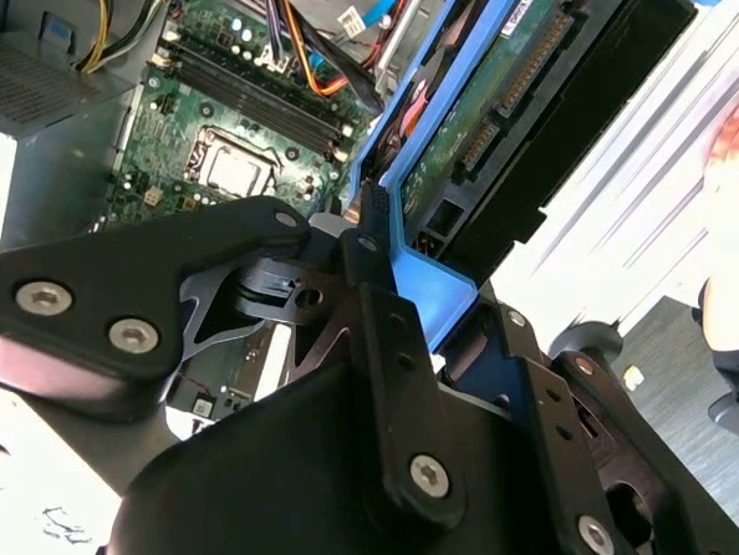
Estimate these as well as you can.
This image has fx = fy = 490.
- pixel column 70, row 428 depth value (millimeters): 63
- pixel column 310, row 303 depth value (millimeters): 110
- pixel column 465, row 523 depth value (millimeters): 67
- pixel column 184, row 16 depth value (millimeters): 358
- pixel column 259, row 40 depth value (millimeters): 363
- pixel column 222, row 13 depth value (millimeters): 356
